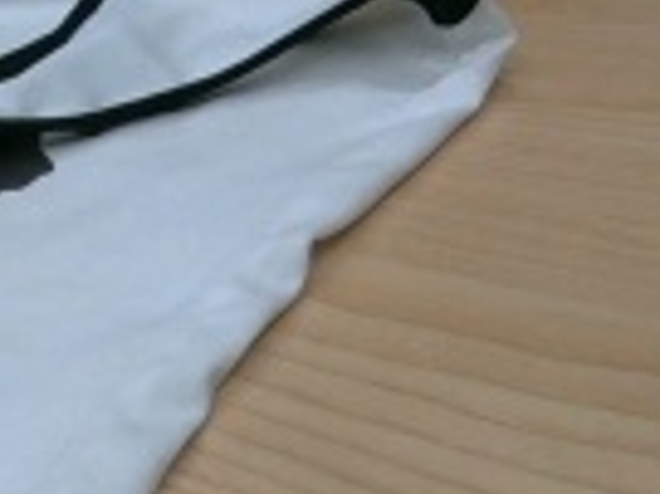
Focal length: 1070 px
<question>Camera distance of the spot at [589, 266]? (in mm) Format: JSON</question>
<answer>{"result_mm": 228}</answer>
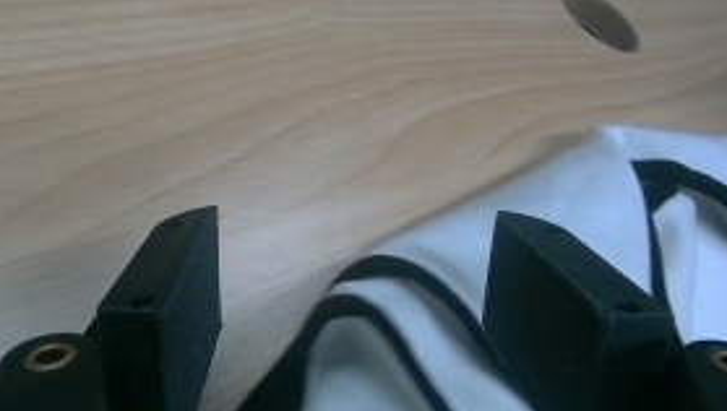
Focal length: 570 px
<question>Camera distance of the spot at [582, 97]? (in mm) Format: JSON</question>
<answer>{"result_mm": 253}</answer>
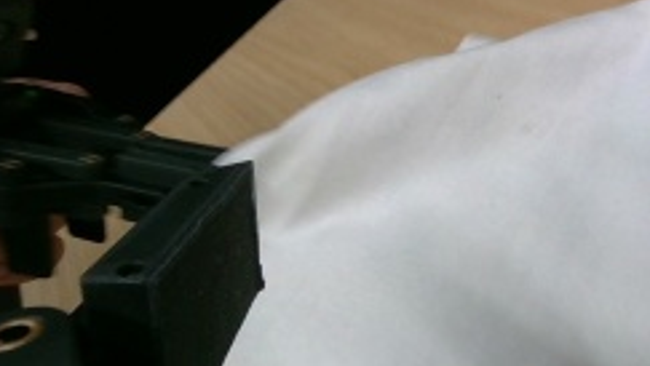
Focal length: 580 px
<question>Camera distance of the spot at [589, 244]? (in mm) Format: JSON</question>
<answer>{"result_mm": 150}</answer>
